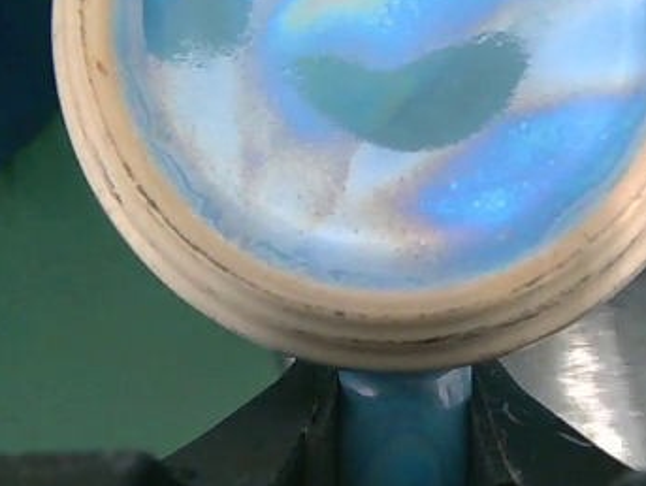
ok so the spot at pixel 189,206 and the spot at pixel 208,351, which one is further away from the camera in this shot
(A) the spot at pixel 208,351 (B) the spot at pixel 189,206
Answer:
A
camera to the spot at pixel 503,142 distance pls
(A) 7.9 cm (B) 4.2 cm (C) 15.0 cm (D) 2.2 cm
Answer:
A
I'm trying to figure out if the spot at pixel 543,392 or the spot at pixel 219,53 is closer to the camera. Which?
(A) the spot at pixel 543,392 (B) the spot at pixel 219,53
Answer:
B
How far does the camera sit from the spot at pixel 622,375?
(A) 39.2 cm (B) 23.2 cm
Answer:
B
What's the length of the vector from the spot at pixel 208,351 to the spot at pixel 503,142?
(A) 31.0 cm (B) 12.0 cm (C) 7.5 cm (D) 19.3 cm
Answer:
D
